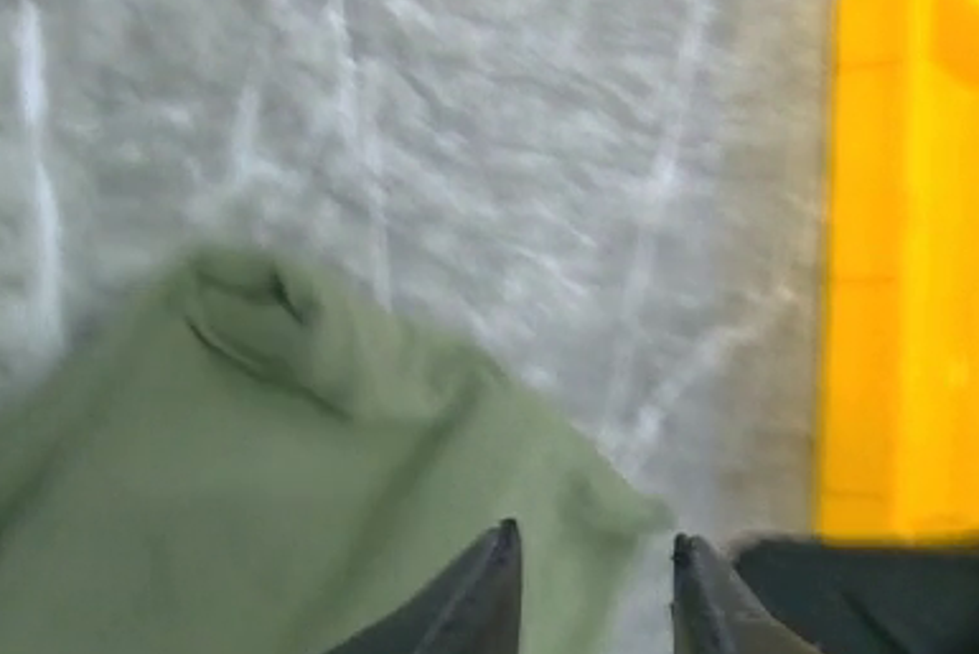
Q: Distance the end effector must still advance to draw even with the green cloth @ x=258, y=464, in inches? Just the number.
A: 3.5
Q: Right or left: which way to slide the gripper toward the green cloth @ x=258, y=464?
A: left
